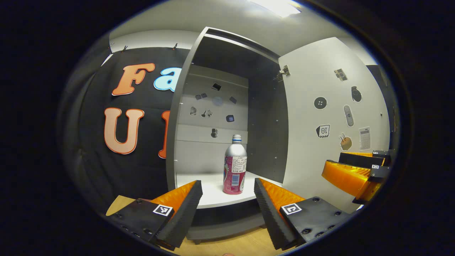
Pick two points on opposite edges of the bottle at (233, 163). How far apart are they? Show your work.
Physical size ≈ 6.0 cm
Opposite edges: (224, 163), (246, 165)
Apparent size = √((246 − 224)² + (165 − 163)²) = 22 px
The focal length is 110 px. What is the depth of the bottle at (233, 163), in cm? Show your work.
Depth = focal length × physical size / apparent size = 110 × 6.0 / 22 = 30.0 cm
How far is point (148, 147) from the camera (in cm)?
52.0
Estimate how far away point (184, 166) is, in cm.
45.3
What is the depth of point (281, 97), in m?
0.396
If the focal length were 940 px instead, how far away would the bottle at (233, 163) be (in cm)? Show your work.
Depth = focal length × physical size / apparent size = 940 × 6.0 / 22 = 256.4 cm
